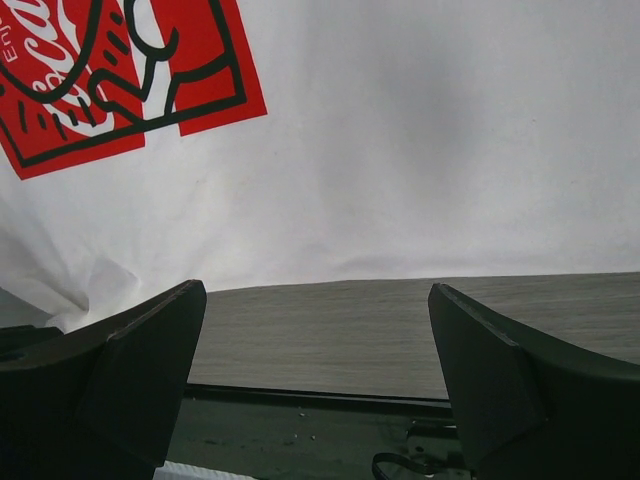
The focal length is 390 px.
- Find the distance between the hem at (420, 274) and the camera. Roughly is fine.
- About 0.25 meters.
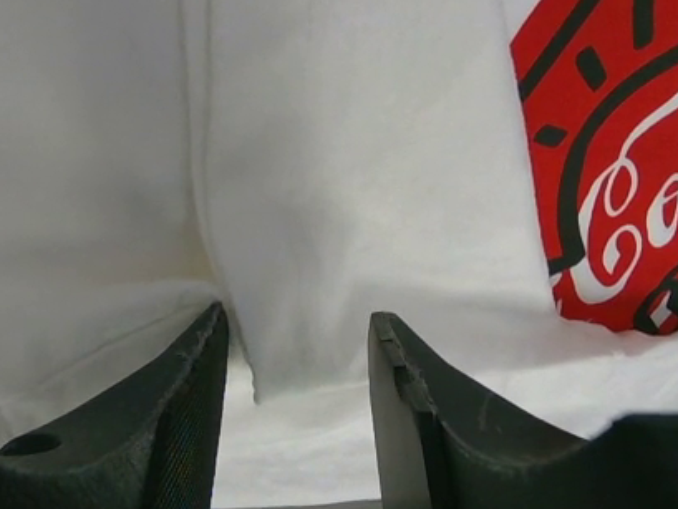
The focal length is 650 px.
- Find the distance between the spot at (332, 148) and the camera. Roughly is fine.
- About 0.15 meters.
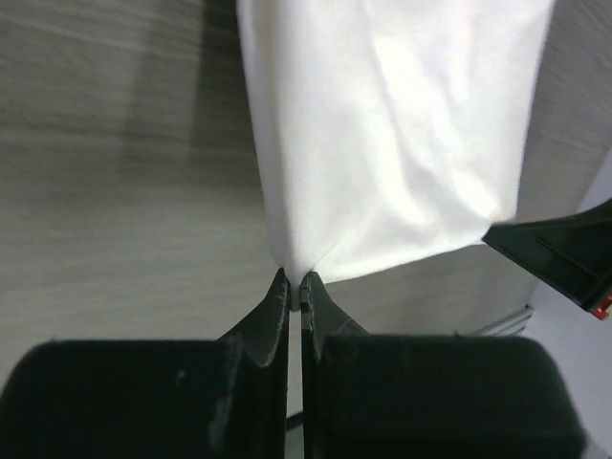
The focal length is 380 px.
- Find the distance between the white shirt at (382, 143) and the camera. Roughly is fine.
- About 0.20 meters.
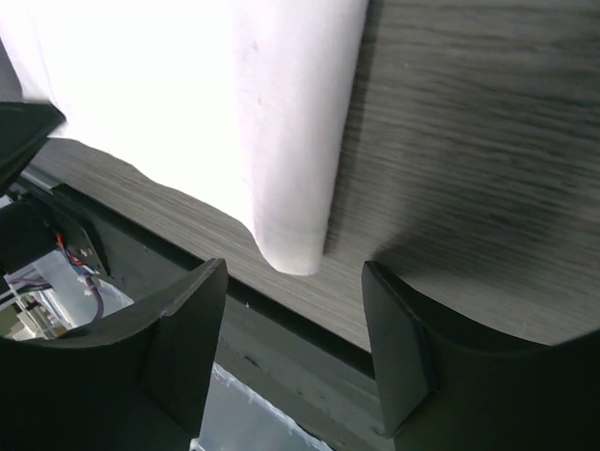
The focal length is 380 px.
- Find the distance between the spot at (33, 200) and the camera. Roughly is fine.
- About 0.38 meters.
